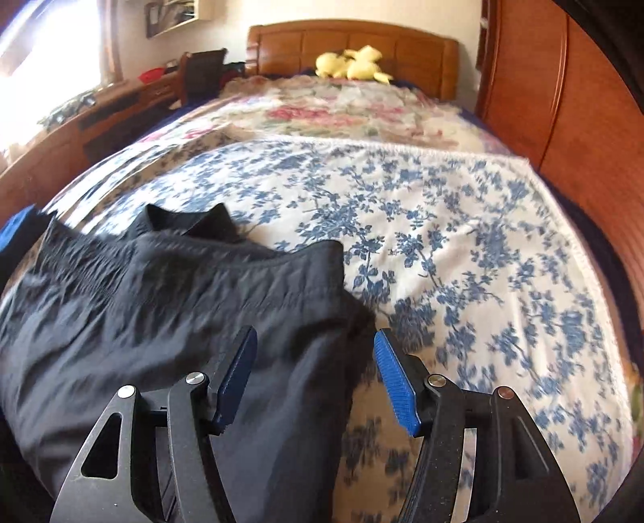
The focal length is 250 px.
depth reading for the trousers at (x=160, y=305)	176 millimeters.
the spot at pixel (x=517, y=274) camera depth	241 millimeters.
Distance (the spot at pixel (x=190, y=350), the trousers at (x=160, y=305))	49 millimeters.
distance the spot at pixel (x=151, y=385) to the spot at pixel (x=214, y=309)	83 millimeters.
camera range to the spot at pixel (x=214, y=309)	182 millimeters.
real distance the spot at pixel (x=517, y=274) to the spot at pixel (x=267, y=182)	404 millimeters.
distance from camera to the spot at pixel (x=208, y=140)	517 millimeters.
